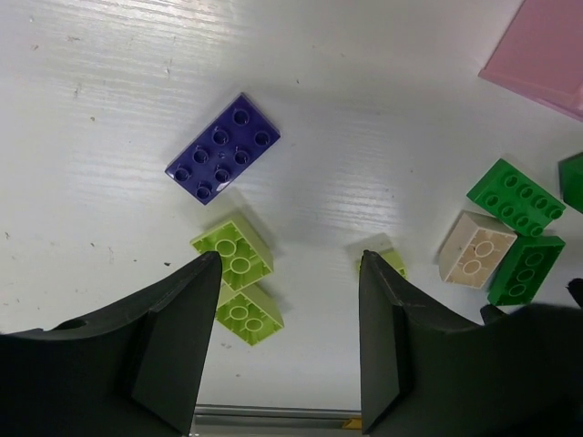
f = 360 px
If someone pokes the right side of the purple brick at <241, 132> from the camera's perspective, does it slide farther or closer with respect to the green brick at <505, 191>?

farther

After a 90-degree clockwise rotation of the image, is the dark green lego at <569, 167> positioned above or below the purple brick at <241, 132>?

below

